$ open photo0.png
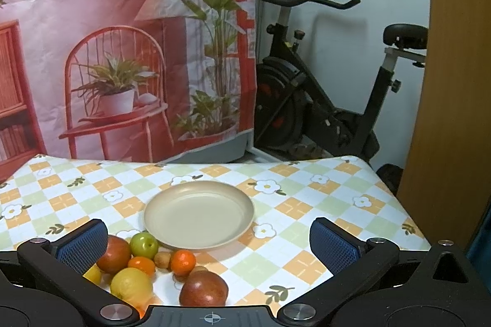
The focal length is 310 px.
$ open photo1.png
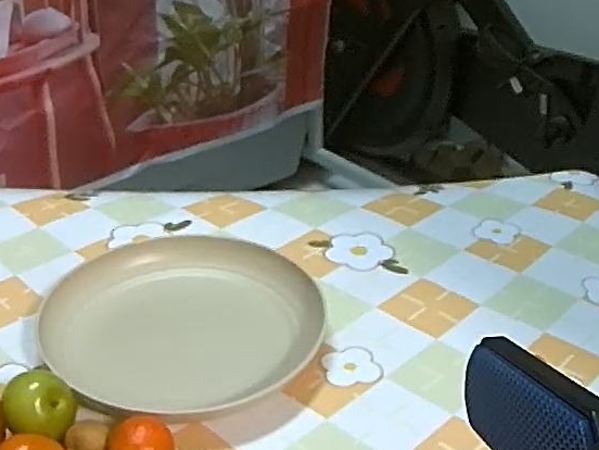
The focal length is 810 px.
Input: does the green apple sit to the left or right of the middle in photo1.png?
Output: Left.
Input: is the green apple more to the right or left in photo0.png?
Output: Left.
